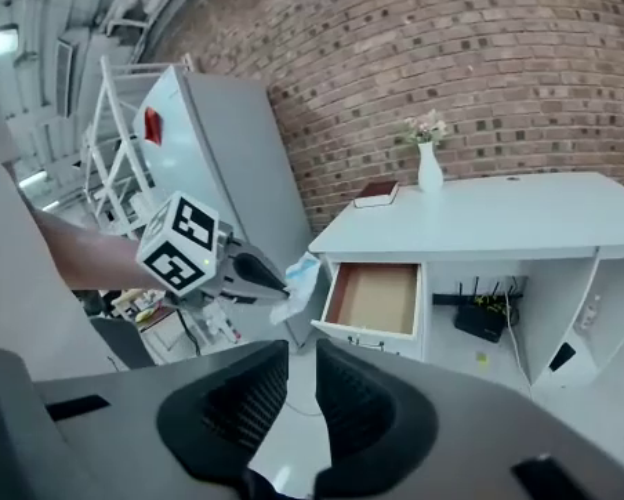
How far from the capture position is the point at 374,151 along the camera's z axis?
1.02m

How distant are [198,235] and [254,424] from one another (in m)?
0.17

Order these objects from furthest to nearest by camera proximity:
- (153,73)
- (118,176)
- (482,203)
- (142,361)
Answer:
(118,176)
(153,73)
(142,361)
(482,203)

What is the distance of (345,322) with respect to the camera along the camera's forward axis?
0.79m

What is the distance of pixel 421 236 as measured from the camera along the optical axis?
0.57m

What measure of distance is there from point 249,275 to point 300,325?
3.588 feet

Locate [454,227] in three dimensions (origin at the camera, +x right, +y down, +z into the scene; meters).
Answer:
(0.425, -0.062, 0.556)

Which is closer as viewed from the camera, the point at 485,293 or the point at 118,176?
the point at 485,293

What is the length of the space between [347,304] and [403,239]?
36.8 centimetres

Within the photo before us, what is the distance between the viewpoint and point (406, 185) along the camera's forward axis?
1.04m

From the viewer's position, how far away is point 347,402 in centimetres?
8.1

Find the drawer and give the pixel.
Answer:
[377, 294]

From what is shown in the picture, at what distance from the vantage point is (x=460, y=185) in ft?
2.70

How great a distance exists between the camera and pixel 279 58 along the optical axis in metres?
0.92

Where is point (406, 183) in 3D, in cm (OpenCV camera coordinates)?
(50.8, -35.1, 103.4)

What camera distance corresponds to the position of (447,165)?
0.89m

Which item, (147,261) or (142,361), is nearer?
(147,261)

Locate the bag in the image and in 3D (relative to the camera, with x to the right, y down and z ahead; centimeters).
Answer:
(301, 283), at (-1.5, 5.0, 30.7)

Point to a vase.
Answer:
[427, 165]

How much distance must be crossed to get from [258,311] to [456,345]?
1.12 m
